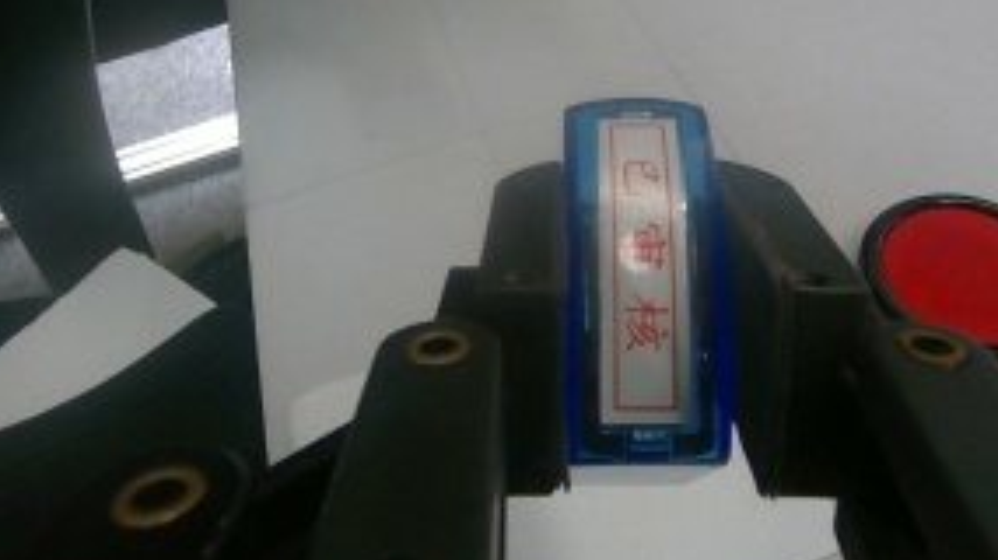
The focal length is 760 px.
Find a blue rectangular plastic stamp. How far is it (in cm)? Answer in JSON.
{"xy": [649, 299], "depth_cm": 9.2}
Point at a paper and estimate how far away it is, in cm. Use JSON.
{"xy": [131, 306], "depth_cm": 31.6}
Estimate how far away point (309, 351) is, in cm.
27.4
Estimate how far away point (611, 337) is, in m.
0.091
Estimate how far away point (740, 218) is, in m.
0.091
